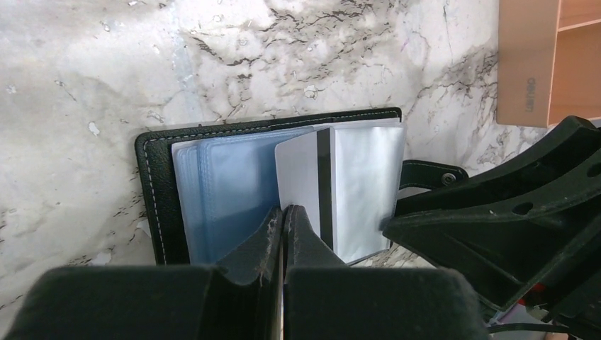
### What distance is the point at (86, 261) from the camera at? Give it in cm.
Its depth is about 11.7 centimetres.

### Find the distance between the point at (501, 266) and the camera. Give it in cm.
I'd say 17.2 centimetres.

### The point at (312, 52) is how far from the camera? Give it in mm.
Maybe 158 millimetres.

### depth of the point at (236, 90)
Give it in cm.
13.8 centimetres from the camera.

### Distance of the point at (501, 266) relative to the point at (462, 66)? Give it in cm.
The distance is about 15.9 centimetres.

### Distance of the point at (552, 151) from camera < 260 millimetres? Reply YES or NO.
YES.

